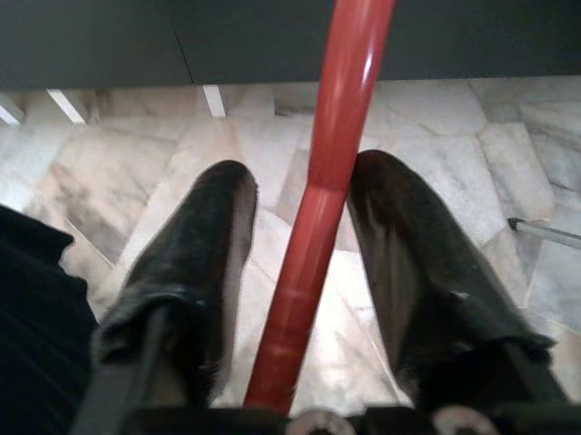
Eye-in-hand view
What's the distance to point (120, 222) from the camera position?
Approximately 0.889 m.
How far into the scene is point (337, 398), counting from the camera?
Approximately 0.688 m.
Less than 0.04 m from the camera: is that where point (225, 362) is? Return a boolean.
False
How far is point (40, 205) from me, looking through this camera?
Approximately 0.927 m.
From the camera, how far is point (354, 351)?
Approximately 0.725 m.
